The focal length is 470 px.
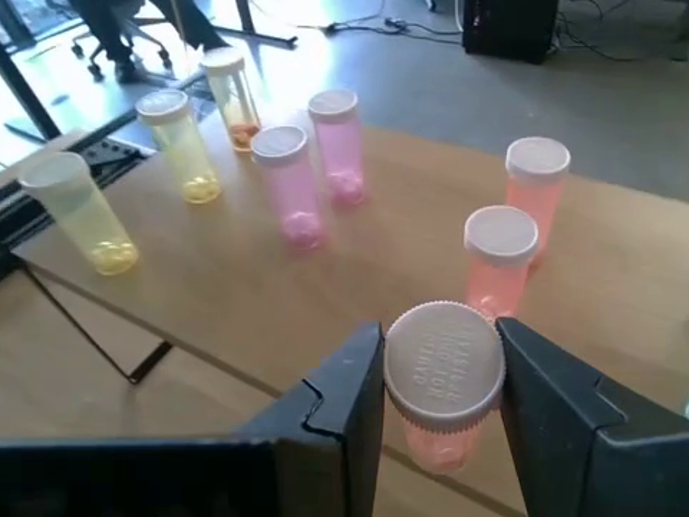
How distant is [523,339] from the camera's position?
0.089m

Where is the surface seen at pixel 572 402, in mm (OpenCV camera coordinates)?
(33, 21, 63)

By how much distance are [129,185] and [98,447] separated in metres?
0.309

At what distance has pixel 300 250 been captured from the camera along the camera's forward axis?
254 millimetres

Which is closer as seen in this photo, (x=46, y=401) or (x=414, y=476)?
(x=414, y=476)

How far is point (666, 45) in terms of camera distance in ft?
7.657

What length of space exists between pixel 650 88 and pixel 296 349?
2587 millimetres

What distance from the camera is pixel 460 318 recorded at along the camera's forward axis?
9.7cm

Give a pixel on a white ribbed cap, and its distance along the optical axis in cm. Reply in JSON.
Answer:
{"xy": [442, 376], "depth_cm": 9.0}

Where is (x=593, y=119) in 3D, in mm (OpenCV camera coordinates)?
(1121, -625, 1977)

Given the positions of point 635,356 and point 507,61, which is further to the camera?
point 507,61

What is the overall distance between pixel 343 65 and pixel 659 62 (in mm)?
1691

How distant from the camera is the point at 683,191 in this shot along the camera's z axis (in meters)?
1.609

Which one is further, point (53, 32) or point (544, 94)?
point (53, 32)

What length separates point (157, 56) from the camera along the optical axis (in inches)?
113.06

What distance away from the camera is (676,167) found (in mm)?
1707

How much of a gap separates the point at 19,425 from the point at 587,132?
6.969 feet

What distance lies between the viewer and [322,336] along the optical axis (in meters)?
0.215
